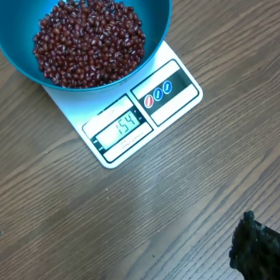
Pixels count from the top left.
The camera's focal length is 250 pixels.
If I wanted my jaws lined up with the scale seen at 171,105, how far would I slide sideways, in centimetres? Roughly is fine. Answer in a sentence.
The sideways correction needed to align the end effector with the scale seen at 171,105 is 6 cm to the right.
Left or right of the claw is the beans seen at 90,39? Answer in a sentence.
To reach the beans seen at 90,39, the hand has to go left.
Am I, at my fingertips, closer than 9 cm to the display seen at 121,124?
No.
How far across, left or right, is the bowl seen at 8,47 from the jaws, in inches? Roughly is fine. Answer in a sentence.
The off-center distance of the bowl seen at 8,47 from the gripper centerline is 4 in to the left.
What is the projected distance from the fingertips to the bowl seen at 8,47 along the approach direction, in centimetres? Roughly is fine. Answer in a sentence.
Along where the gripper points, the separation between its tips and the bowl seen at 8,47 is 18 cm.
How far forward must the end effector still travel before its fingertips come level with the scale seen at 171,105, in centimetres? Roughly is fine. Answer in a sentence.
Measured along the approach axis, the fingertips are short of the scale seen at 171,105 by 22 cm.
